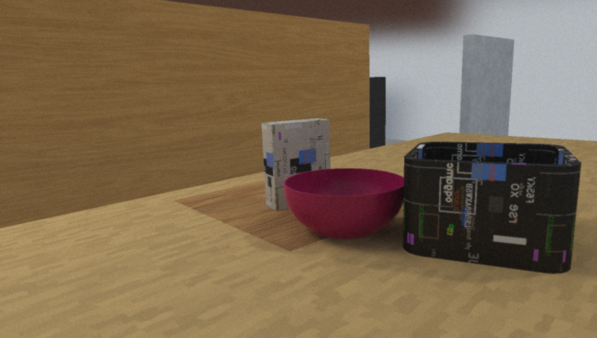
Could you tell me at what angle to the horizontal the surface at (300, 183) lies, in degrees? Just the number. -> 84
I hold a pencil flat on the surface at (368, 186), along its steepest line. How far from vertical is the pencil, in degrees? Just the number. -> 17
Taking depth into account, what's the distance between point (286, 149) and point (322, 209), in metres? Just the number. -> 0.16
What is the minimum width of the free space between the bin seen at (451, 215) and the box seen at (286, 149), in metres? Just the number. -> 0.14
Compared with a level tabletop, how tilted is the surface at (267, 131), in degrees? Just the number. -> 90
